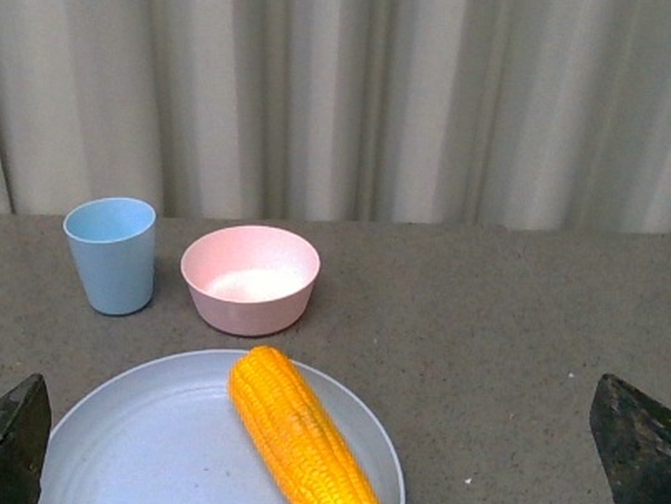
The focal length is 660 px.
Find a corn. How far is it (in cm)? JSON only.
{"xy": [313, 466], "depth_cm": 37.8}
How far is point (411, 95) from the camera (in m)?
0.669
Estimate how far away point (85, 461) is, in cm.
42.8
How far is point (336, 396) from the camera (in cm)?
45.3
